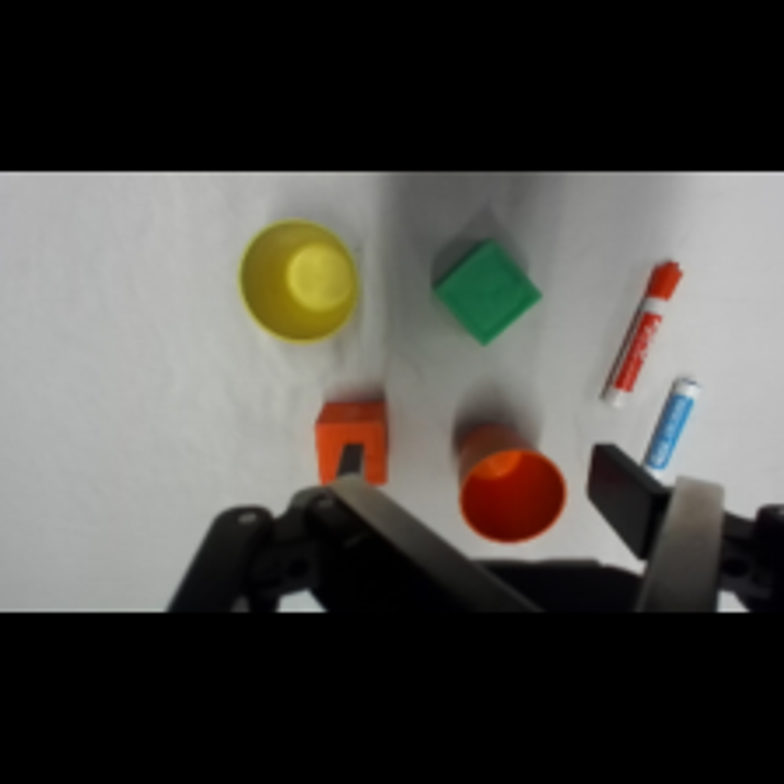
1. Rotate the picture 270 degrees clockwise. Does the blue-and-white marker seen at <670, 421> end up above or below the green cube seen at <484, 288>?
above
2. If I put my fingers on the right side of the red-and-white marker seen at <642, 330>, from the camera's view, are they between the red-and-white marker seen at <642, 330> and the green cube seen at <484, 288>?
no
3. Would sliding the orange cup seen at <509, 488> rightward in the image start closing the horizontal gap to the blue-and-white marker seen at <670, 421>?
yes
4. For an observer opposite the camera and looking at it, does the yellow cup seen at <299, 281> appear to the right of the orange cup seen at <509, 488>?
yes
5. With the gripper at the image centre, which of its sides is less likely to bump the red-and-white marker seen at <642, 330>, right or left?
left
